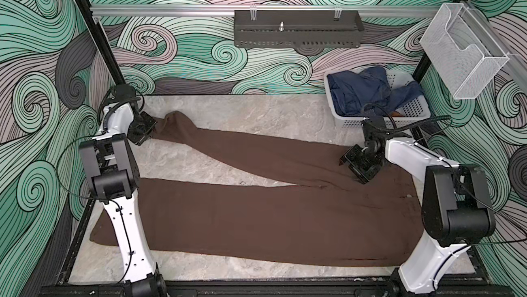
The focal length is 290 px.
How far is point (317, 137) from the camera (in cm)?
111.9
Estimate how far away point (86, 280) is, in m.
0.792
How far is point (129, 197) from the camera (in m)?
0.629
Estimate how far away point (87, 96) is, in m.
1.010
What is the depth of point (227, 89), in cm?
126.2
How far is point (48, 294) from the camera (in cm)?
77.5
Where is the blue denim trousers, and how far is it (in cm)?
(366, 91), 114.8 cm
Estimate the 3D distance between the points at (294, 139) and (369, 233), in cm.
39.9
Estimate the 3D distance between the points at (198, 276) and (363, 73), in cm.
93.9
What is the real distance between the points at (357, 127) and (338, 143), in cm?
9.4
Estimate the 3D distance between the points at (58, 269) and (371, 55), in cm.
125.8
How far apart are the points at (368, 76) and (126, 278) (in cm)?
105.2
